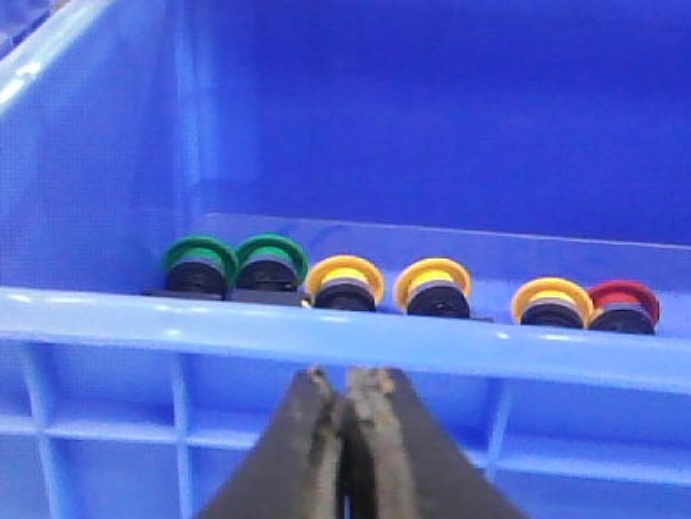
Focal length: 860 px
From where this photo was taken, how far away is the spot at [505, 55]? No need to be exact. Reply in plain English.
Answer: 439 millimeters from the camera.
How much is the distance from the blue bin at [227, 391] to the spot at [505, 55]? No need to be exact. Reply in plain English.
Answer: About 308 millimeters apart.
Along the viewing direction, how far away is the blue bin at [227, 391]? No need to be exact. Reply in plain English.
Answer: It's about 181 millimeters away.
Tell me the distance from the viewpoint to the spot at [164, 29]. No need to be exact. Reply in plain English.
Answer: It's roughly 406 millimeters from the lens.
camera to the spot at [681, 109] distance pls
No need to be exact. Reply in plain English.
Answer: 452 millimeters from the camera.
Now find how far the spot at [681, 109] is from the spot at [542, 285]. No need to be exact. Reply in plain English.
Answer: Approximately 127 millimeters.
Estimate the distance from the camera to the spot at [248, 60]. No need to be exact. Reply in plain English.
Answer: About 446 millimeters from the camera.
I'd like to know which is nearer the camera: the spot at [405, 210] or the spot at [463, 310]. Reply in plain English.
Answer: The spot at [463, 310], by the look of it.
